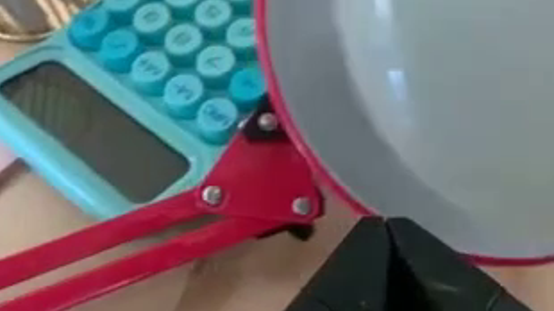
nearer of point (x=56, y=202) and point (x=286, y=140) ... point (x=286, y=140)
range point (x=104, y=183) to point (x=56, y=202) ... 43 millimetres
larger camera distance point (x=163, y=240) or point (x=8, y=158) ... point (x=8, y=158)
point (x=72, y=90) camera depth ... 254 millimetres
